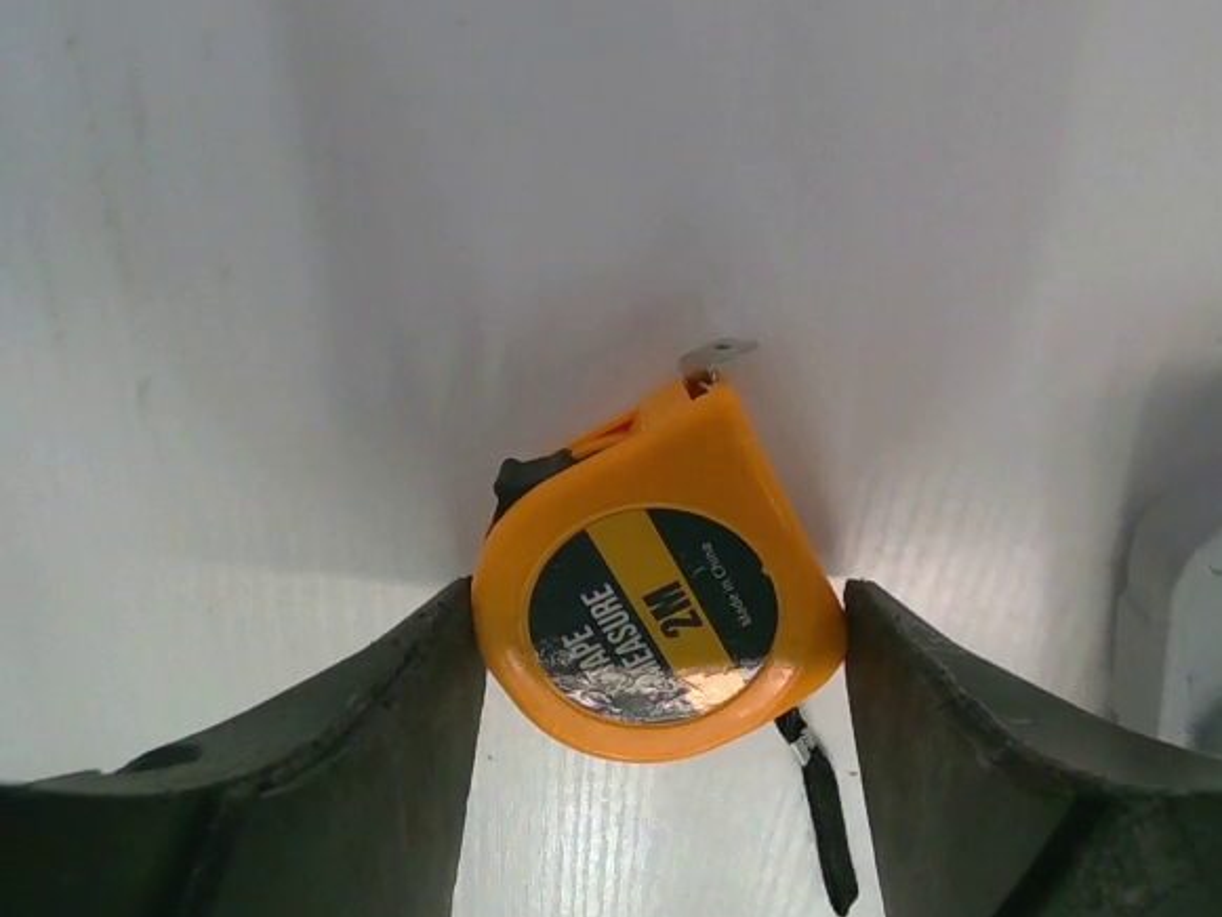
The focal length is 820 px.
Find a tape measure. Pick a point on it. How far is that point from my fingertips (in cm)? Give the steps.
Where the fingertips would meet: pixel (667, 602), depth ≈ 14.9 cm
Tape measure: pixel (657, 608), depth ≈ 13.2 cm
Forward = object depth - fingertip depth = 13.2 - 14.9 = -1.7 cm
Right of the fingertips ≈ -0.1 cm
Down from the fingertips ≈ -0.1 cm
Distance = √(forward² + right² + down²) = √((-1.7)² + (-0.1)² + (-0.1)²) = 1.7 cm
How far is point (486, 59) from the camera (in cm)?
11.7
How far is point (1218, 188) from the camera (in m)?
0.130
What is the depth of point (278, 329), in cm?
13.3
